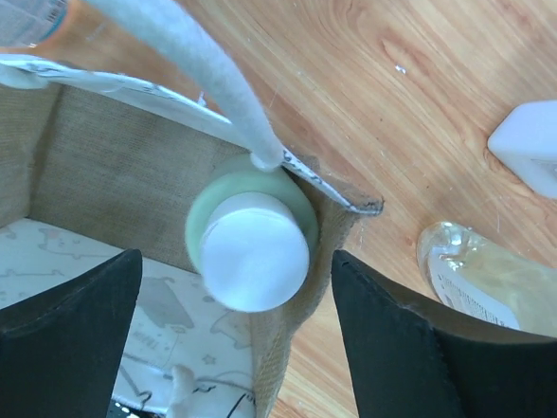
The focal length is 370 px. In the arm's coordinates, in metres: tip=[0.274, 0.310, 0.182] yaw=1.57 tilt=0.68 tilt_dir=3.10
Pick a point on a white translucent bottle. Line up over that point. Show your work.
White translucent bottle: pixel (501, 288)
Going straight down, the gripper lands at: (235, 256)
Error right in the picture ≈ 0.161 m
Error up in the picture ≈ -0.041 m
Picture right, in the arm's axes = (cos(yaw), sin(yaw)) = (cos(1.57), sin(1.57)) = (0.001, 1.000)
Picture up, in the arm's axes = (-sin(yaw), cos(yaw)) = (-1.000, 0.001)
Move = error right × picture right + error up × picture up = 0.161 × (0.001, 1.000) + (-0.041) × (-1.000, 0.001) = (0.041, 0.161) m
Goal = tip + move = (0.274, 0.310) + (0.041, 0.161) = (0.315, 0.471) m
Length of the move = √(0.041² + 0.161²) = 0.166 m
Lined up before moving (within 0.02 m)? 0.166 ≥ 0.02, so no
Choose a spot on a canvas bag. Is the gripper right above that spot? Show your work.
Canvas bag: pixel (100, 156)
Going straight down, the gripper lands at: (235, 256)
Error right in the picture ≈ -0.109 m
Error up in the picture ≈ 0.034 m
Picture right, in the arm's axes = (cos(yaw), sin(yaw)) = (cos(1.57), sin(1.57)) = (0.001, 1.000)
Picture up, in the arm's axes = (-sin(yaw), cos(yaw)) = (-1.000, 0.001)
Move = error right × picture right + error up × picture up = -0.109 × (0.001, 1.000) + 0.034 × (-1.000, 0.001) = (-0.034, -0.109) m
Goal = tip + move = (0.274, 0.310) + (-0.034, -0.109) = (0.240, 0.201) m
Length of the move = √((-0.034)² + (-0.109)²) = 0.114 m
Lined up (within 0.02 m)? 0.114 ≥ 0.02, so no
